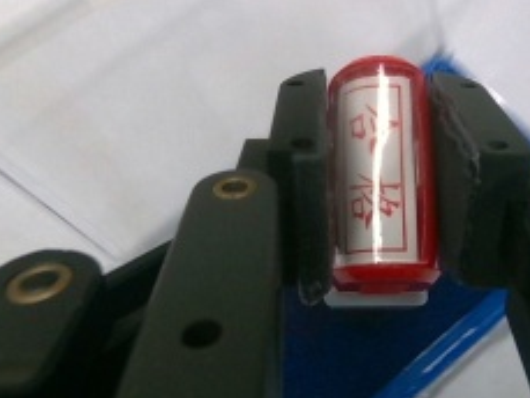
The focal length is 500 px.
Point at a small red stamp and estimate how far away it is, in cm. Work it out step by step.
Position in the image: (378, 190)
Edges: (381, 56), (381, 304)
Span in pixels = 304 - 56 = 248 px
Physical span ≈ 5.3 cm
Depth = focal length × physical span / span in pixels = 500 × 5.3 / 248 = 10.7 cm
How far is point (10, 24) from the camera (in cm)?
23.4
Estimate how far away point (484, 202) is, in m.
0.09
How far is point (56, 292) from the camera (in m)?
0.06
